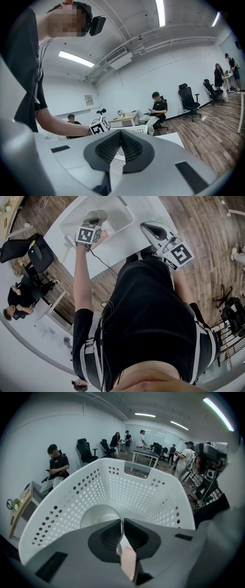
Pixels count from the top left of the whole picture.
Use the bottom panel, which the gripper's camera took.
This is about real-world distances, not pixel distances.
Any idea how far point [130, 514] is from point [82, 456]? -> 236.2 cm
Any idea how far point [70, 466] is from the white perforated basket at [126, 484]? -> 245.8 cm
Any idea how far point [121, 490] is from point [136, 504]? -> 9.4 cm
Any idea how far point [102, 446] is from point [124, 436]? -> 296.9 cm
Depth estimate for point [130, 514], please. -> That's 26.5 cm.
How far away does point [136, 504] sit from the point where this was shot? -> 25.3 cm.
